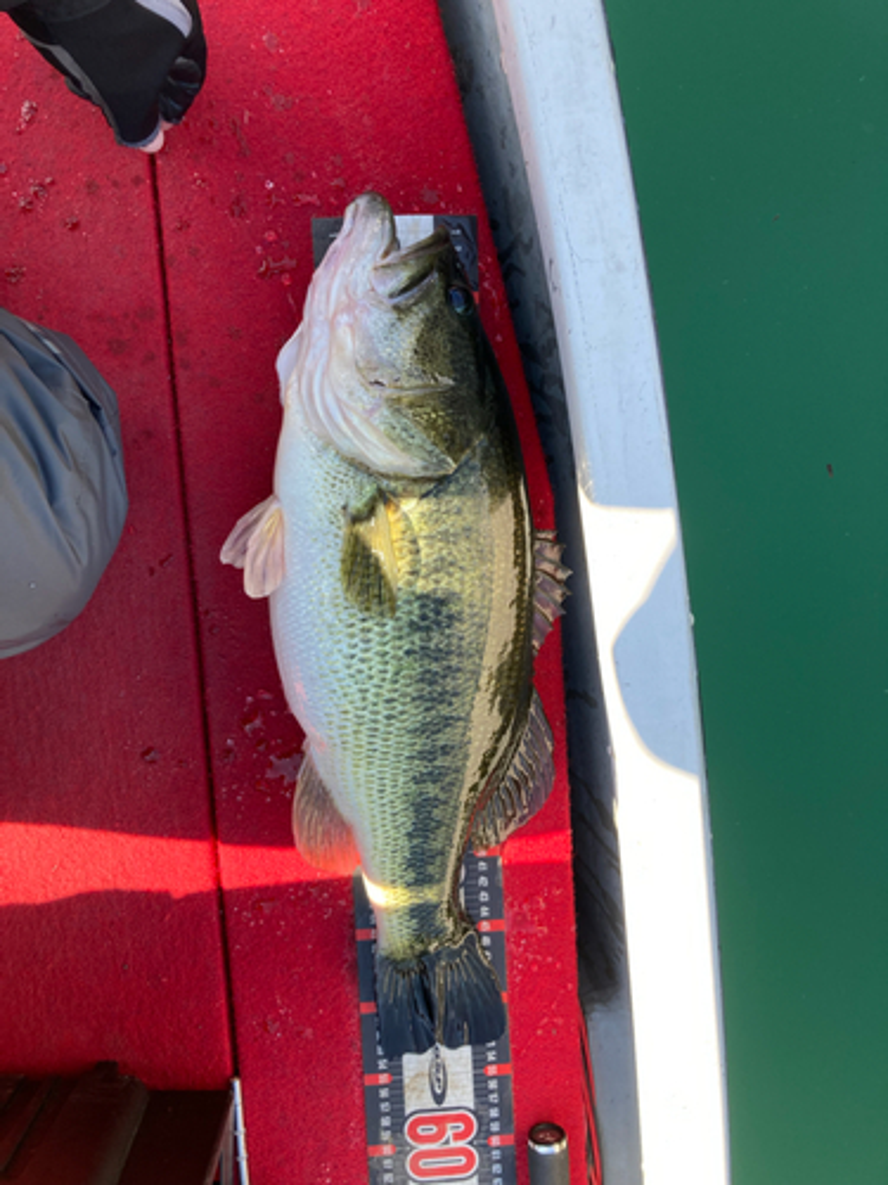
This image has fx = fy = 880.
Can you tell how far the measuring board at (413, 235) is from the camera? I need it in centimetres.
56.7 cm
